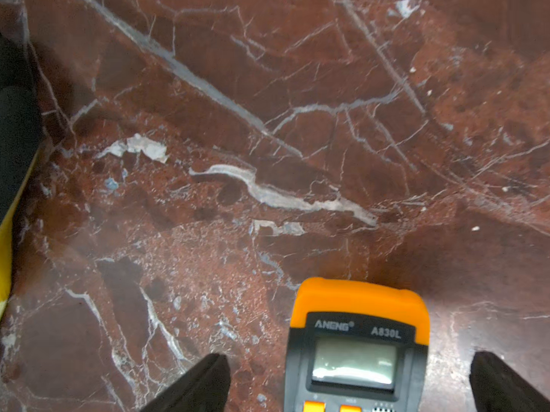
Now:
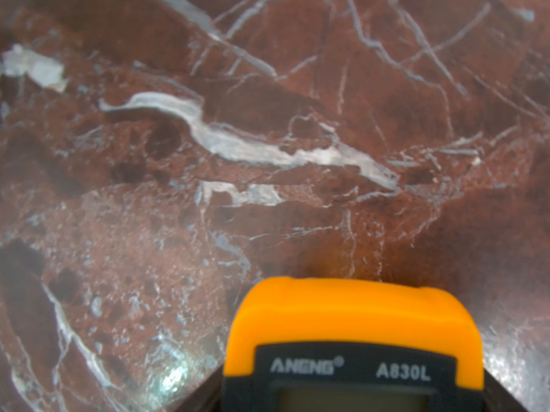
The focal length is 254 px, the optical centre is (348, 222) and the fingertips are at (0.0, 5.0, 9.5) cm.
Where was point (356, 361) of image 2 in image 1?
[360, 325]
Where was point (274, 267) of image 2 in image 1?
[299, 275]
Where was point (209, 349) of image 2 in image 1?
[254, 330]
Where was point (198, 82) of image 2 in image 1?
[253, 159]
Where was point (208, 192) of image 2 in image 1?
[257, 227]
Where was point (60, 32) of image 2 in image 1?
[166, 127]
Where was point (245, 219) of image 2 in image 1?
[281, 244]
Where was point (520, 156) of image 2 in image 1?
[449, 207]
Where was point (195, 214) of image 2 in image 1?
[248, 240]
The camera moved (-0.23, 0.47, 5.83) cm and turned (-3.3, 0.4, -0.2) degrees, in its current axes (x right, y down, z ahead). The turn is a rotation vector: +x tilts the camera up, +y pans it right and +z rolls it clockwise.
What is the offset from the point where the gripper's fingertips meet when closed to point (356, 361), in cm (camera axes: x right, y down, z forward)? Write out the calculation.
Same point in image 1: (360, 325)
Lens distortion: small
Without the rotation = (360, 325) rotated by (3.3, -0.4, 0.2) degrees = (358, 308)
Parallax in y = 308 - 361 = -53 px
Pixels from centre = 308 - 222 = 86 px
Depth = (focal length * move down - pixels from centre * move ahead) / parallax = (254 * 0.47 - 86 * 5.83) / (-53) = (119.38 - 501.38) / (-53) = -382 / (-53) = 7.2 cm
Right of the camera ~ 0.2 cm
Down from the camera ~ 3.7 cm
From the fingertips = (right, down, depth) - fingertips = (0.2, 3.7, 7.2) - (0.0, 5.0, 9.5) = (0.2, -1.3, -2.3) cm
Between the fingers? no
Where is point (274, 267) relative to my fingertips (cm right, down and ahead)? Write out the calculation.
Same point in image 1: (299, 275)
Lens distortion: small
Without the rotation = (299, 275) rotated by (3.3, -0.4, 0.2) degrees = (298, 260)
Parallax in x = 298 - 274 = 24 px
Pixels from centre = 298 - 348 = -50 px
Depth = (focal length * move right - pixels from centre * move ahead) / parallax = (254 * (-0.23) - (-50) * 5.83) / 24 = (-58.42 - (-291.5)) / 24 = 233.08 / 24 = 9.7 cm
Right of the camera = (x - centre x) * depth / focal length = (274 - 348) * 9.7 / 254 = -2.8 cm
Down from the camera = (y - centre y) * depth / focal length = (267 - 222) * 9.7 / 254 = 1.7 cm
From the fingertips = (right, down, depth) - fingertips = (-2.8, 1.7, 9.7) - (0.0, 5.0, 9.5) = (-2.8, -3.3, 0.2) cm
Between the fingers? no
